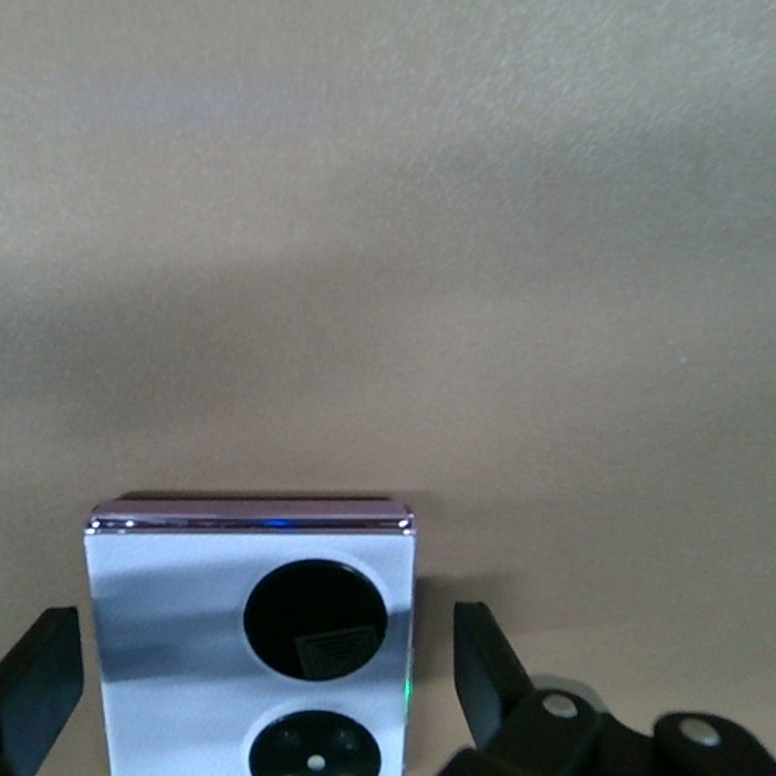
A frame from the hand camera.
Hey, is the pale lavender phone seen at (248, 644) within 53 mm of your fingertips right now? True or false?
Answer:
True
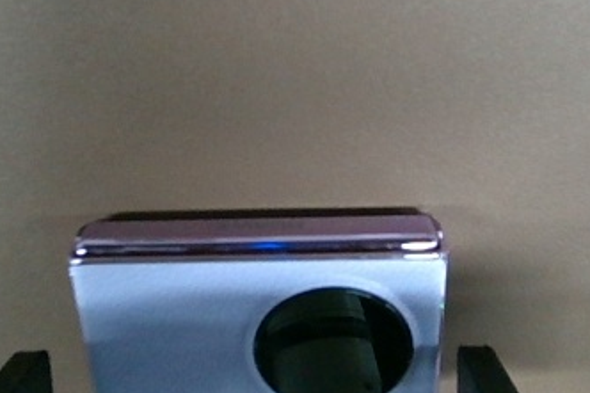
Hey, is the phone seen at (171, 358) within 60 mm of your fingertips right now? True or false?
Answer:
True
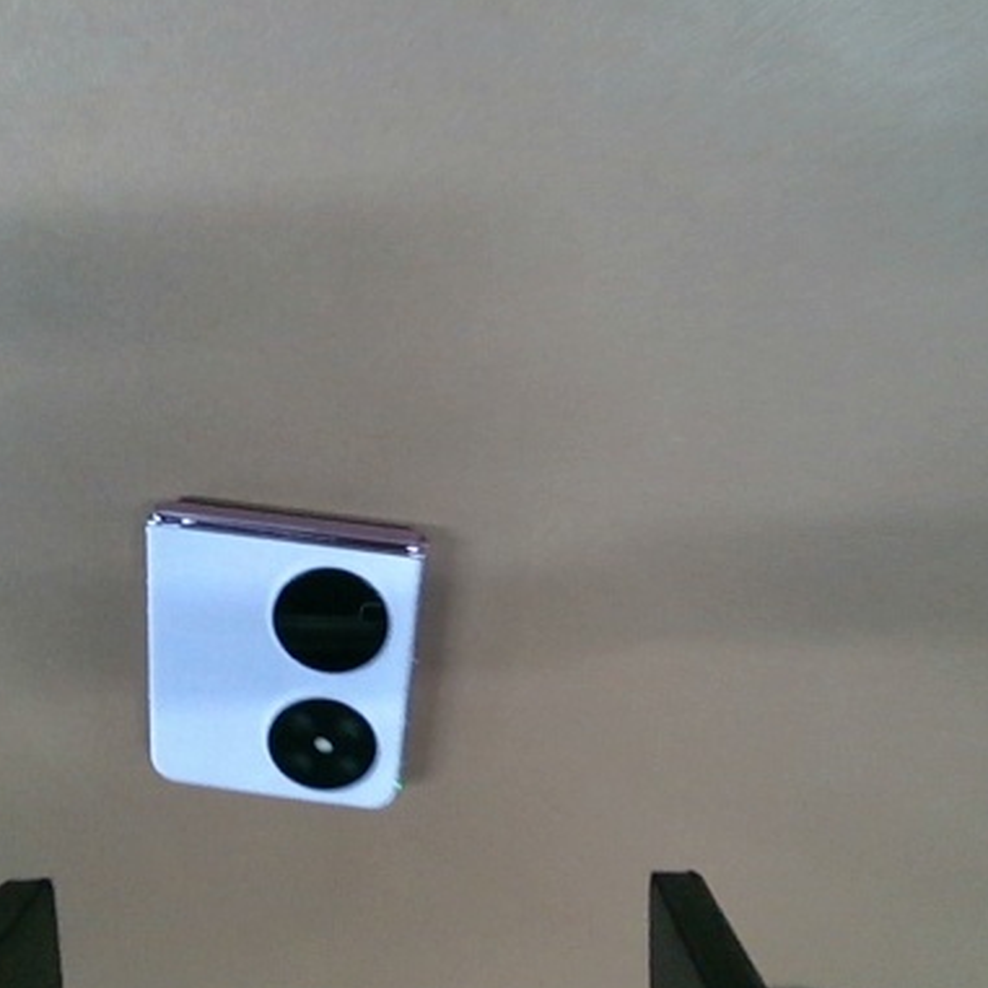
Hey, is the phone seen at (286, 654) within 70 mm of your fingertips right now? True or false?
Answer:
False
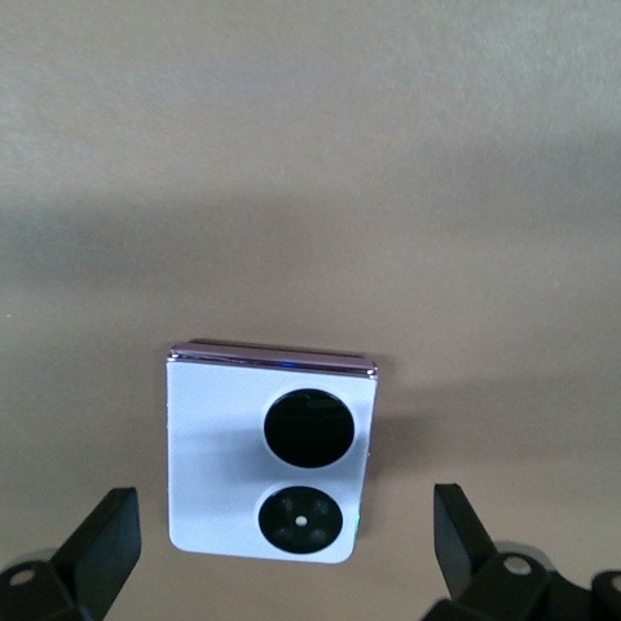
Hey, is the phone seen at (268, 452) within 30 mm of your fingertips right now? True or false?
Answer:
True
